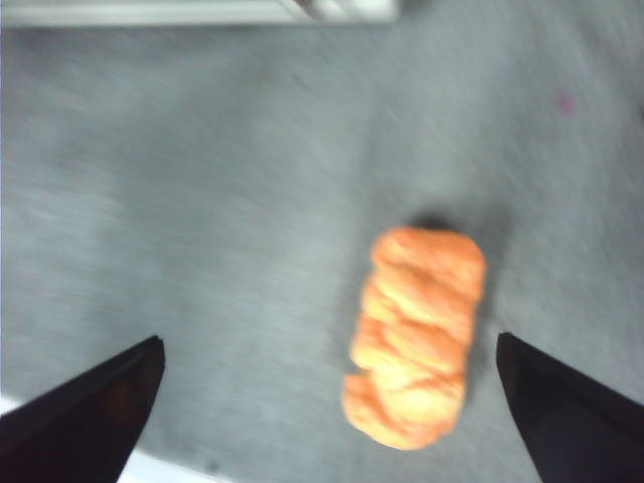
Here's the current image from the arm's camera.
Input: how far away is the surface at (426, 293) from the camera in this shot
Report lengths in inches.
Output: about 8.6 in
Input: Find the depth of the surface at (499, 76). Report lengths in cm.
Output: about 25.7 cm
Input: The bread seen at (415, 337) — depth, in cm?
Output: about 21.6 cm
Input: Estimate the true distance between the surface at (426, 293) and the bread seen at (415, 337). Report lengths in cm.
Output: about 2.2 cm
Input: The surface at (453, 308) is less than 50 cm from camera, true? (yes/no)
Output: yes
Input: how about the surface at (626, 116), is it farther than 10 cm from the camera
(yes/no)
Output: yes
